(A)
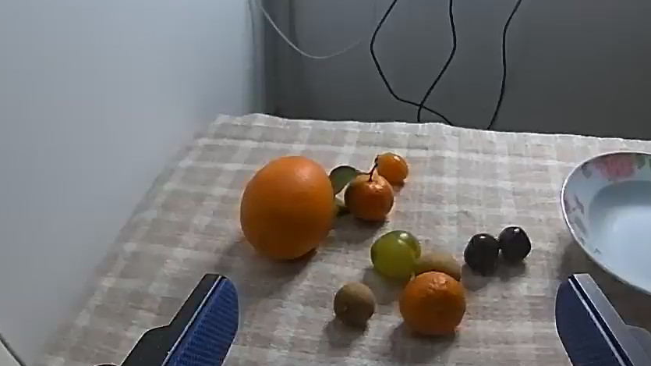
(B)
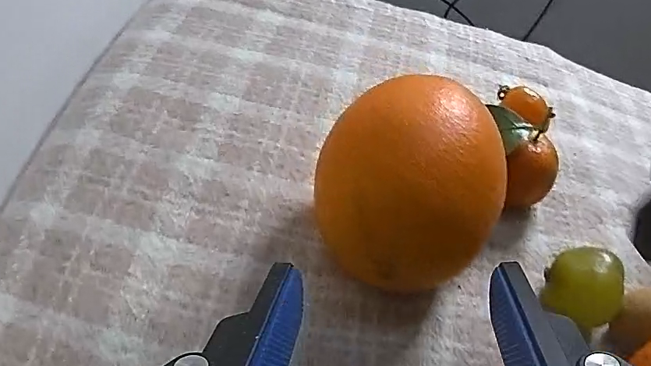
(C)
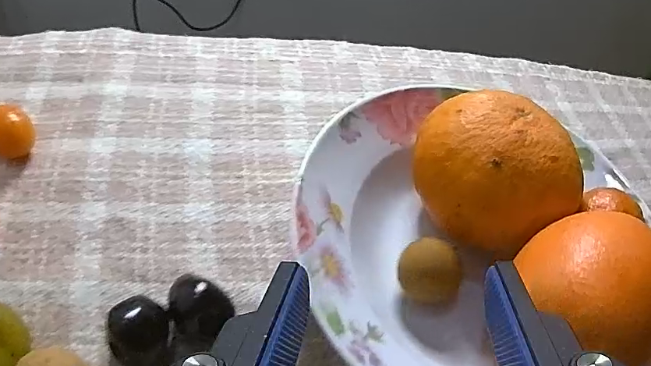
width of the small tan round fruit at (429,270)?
26 millimetres.
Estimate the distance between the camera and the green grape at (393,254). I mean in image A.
315 millimetres.
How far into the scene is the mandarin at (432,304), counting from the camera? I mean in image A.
268 millimetres.
